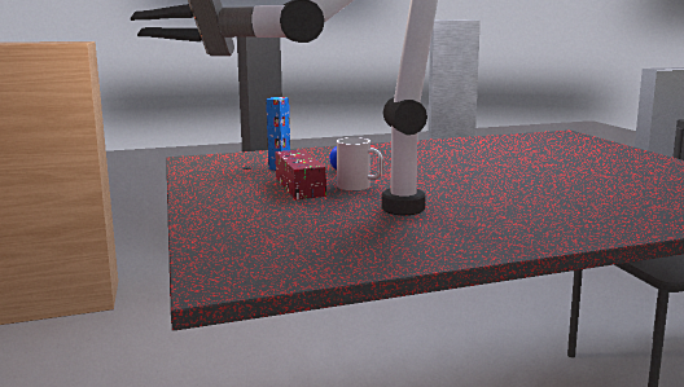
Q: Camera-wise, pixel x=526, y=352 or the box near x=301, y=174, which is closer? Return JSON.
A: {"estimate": "box near x=301, y=174"}
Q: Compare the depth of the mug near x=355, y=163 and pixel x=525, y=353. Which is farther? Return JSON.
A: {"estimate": "pixel x=525, y=353"}
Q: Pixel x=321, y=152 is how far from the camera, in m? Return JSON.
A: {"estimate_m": 1.72}
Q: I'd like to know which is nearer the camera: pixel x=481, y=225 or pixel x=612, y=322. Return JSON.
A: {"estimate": "pixel x=481, y=225"}
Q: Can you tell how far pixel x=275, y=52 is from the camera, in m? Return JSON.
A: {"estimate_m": 2.57}
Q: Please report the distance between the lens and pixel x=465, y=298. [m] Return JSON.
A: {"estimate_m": 2.65}
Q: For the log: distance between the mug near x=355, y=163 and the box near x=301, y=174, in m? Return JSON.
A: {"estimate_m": 0.13}
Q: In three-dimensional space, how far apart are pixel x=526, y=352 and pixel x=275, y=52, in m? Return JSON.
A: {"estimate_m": 1.57}
